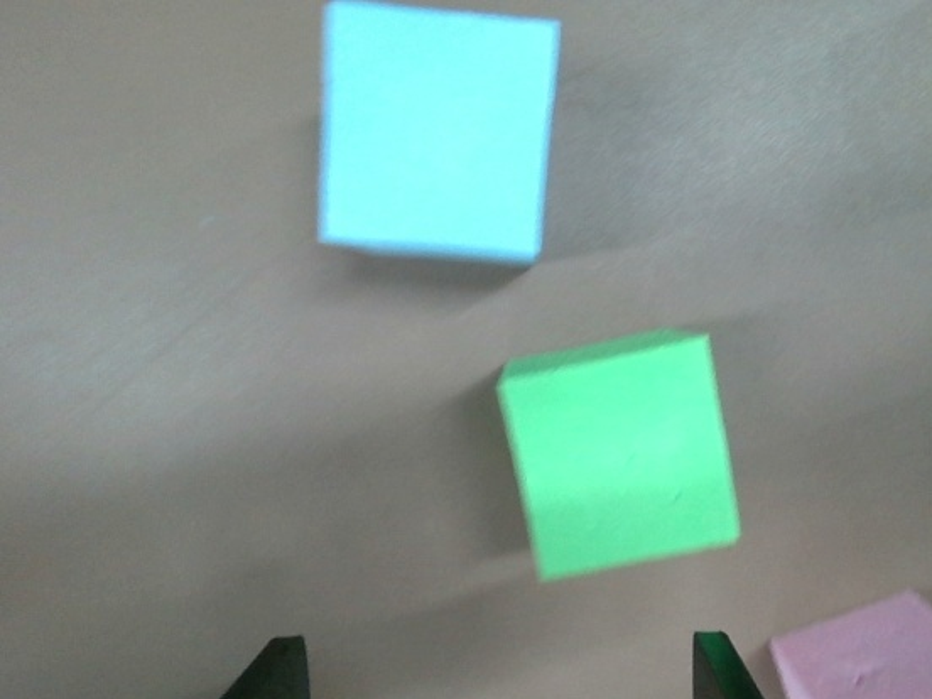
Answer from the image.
### If the pink block at (x=887, y=667) were mistakenly moved to exactly where the green block at (x=613, y=422) is, would it shift to the left or right?
left

### If the robot visits the pink block at (x=887, y=667) first and then the light blue block at (x=436, y=97), which way does it travel between them, right or left?
left

### Suppose the camera faces due south. Is the light blue block at (x=436, y=97) on the east or west side of the green block at (x=613, y=422)?
east

### Which of the light blue block at (x=436, y=97) or the green block at (x=613, y=422) would a wiper moving downward from the image's top border reach sooner?
the light blue block

### Printing this photo line by line beginning at the top, would the green block at (x=613, y=422) start printing earlier than the light blue block at (x=436, y=97)?
no

